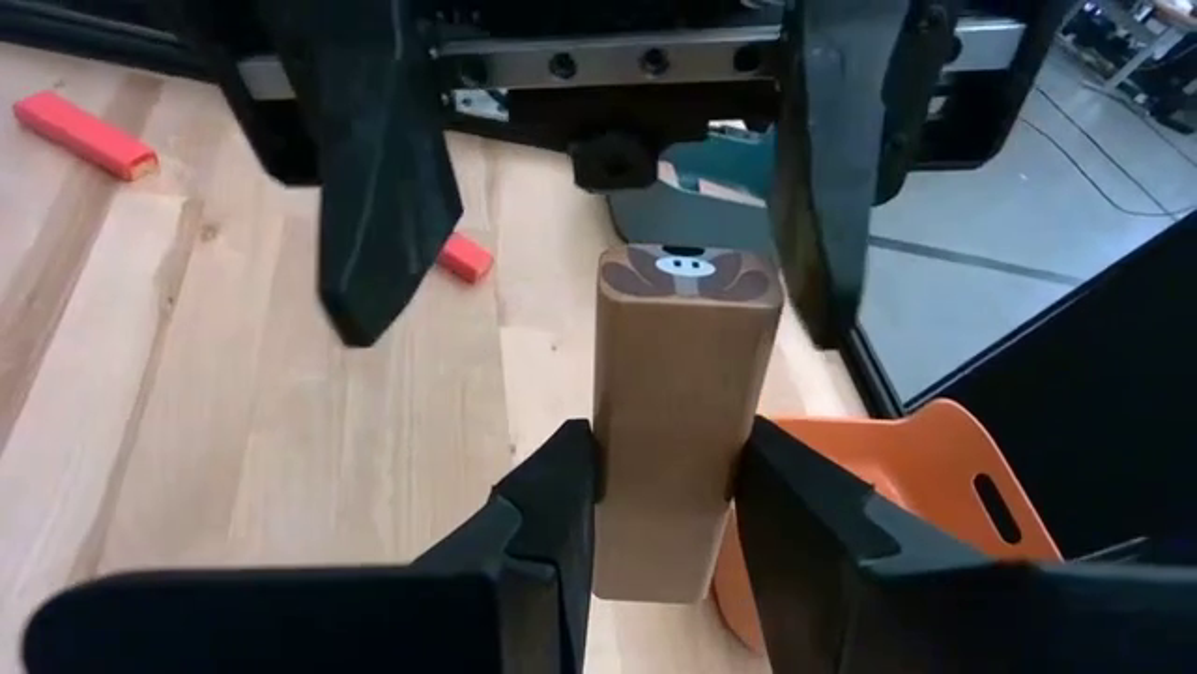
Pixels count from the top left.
Prompt: Advising a photographer using on-camera flash on two matching objects: which risks being underexposed, the red block at pixel (x=47, y=113) or the small wooden block at pixel (x=692, y=300)?
Response: the red block

Prompt: If I pad the canvas so the orange bin at pixel (x=928, y=459) ends up centred, which side needs the extra padding, right or left?
Response: right

Prompt: Pushing the red block at pixel (x=47, y=113) in a straight line until it touches the small wooden block at pixel (x=692, y=300): which way does the red block at pixel (x=47, y=113) travel in the camera's view, right or left?
Response: right

Prompt: Would a leftward swipe starting at the red block at pixel (x=47, y=113), as seen by the camera, head toward the small wooden block at pixel (x=692, y=300)?
Response: no

Prompt: If this photo were printed and then turned round through a full circle, which side would the orange bin at pixel (x=928, y=459) be on, right or left?
Response: right

Prompt: Scanning the photo bottom row first and moving up, which gets encountered earlier, the small wooden block at pixel (x=692, y=300) or the red block at pixel (x=47, y=113)?
Response: the small wooden block

